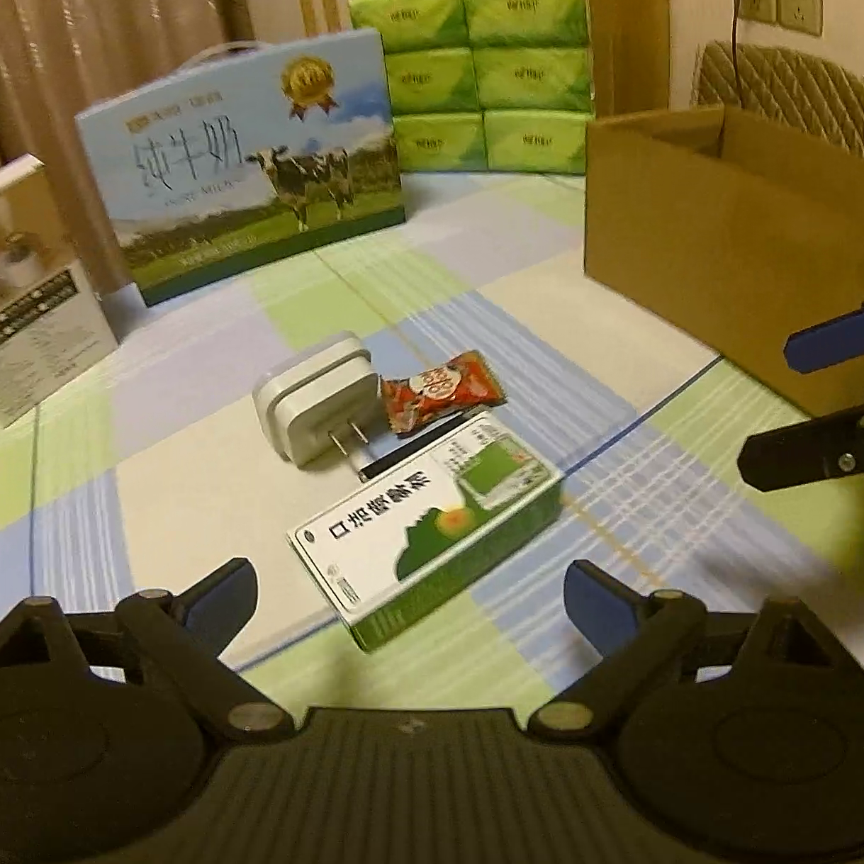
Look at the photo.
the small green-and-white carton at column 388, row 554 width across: 6cm.
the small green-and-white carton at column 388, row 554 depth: 21cm.
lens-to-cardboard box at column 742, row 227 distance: 25cm.
